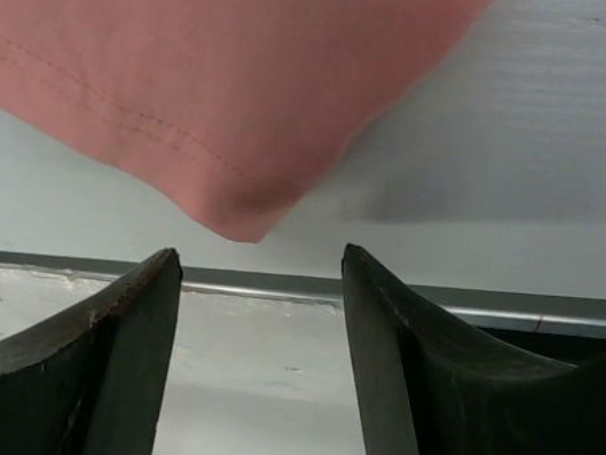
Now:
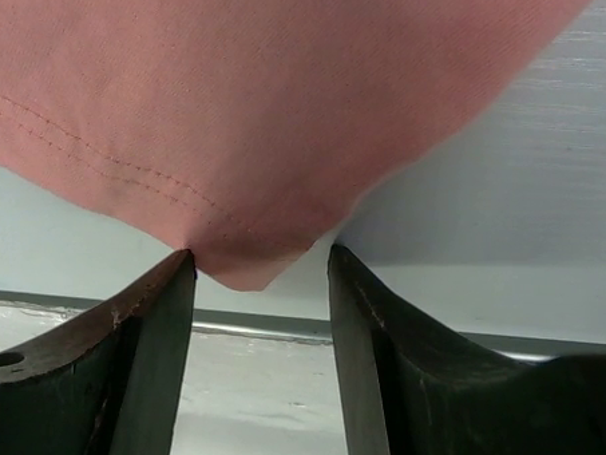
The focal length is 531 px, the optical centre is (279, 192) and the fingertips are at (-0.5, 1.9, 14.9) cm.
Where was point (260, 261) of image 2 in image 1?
[255, 209]
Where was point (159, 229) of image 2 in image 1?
[161, 179]
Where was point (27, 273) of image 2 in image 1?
[36, 232]
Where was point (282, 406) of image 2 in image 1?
[279, 372]
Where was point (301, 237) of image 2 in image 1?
[294, 184]
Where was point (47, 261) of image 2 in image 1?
[55, 218]
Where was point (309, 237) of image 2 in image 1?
[302, 184]
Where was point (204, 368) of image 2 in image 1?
[200, 331]
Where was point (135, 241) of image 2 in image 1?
[138, 194]
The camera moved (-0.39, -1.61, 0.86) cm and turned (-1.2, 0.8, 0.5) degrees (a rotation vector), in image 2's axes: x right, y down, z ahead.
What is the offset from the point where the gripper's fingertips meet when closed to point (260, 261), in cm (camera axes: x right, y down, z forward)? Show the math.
In image 1: (255, 209)
Lens distortion: small
With the camera's turn undone = (255, 209) rotated by (1.2, -0.8, -0.5) degrees = (248, 198)
Shift in y = 198 - 261 = -63 px
Pixels from centre = 198 - 192 = 6 px
Depth = (focal length * move down - pixels from centre * move ahead) / shift = (531 * (-1.61) - 6 * 0.86) / (-63) = (-854.91 - 5.16) / (-63) = -860.07 / (-63) = 13.7 cm
Right of the camera = (x - centre x) * depth / focal length = (260 - 279) * 13.7 / 531 = -0.5 cm
Down from the camera = (y - centre y) * depth / focal length = (261 - 192) * 13.7 / 531 = 1.8 cm
Offset = (right, down, depth) - fingertips = (-0.5, 1.8, 13.7) - (-0.5, 1.9, 14.9) = (0.0, -0.1, -1.2) cm
Would closing now pinch that exact spot? maybe
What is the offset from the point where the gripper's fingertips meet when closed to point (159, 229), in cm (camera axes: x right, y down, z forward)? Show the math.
In image 1: (161, 179)
Lens distortion: small
With the camera's turn undone = (161, 179) rotated by (1.2, -0.8, -0.5) degrees = (153, 169)
Shift in y = 169 - 229 = -60 px
Pixels from centre = 169 - 192 = -23 px
Depth = (focal length * move down - pixels from centre * move ahead) / shift = (531 * (-1.61) - (-23) * 0.86) / (-60) = (-854.91 - (-19.78)) / (-60) = -835.13 / (-60) = 13.9 cm
Right of the camera = (x - centre x) * depth / focal length = (159 - 279) * 13.9 / 531 = -3.1 cm
Down from the camera = (y - centre y) * depth / focal length = (229 - 192) * 13.9 / 531 = 1.0 cm
Offset = (right, down, depth) - fingertips = (-3.1, 1.0, 13.9) - (-0.5, 1.9, 14.9) = (-2.6, -0.9, -1.0) cm
Would closing now pinch that exact spot? maybe
